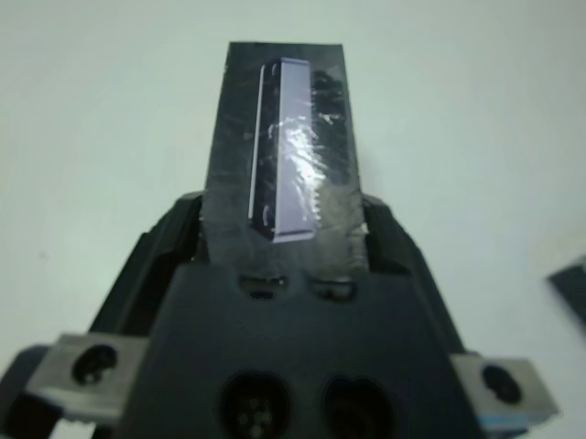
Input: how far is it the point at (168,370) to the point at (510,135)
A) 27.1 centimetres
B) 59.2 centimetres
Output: A
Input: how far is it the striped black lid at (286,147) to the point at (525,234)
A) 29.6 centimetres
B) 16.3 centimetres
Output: B
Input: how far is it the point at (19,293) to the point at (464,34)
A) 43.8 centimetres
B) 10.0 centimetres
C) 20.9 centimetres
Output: A
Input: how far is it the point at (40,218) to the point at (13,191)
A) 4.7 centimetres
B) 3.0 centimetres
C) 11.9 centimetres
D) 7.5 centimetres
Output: B
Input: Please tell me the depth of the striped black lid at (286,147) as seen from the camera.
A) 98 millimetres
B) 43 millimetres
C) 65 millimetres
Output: A
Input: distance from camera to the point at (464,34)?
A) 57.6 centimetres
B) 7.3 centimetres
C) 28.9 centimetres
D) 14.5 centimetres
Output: C
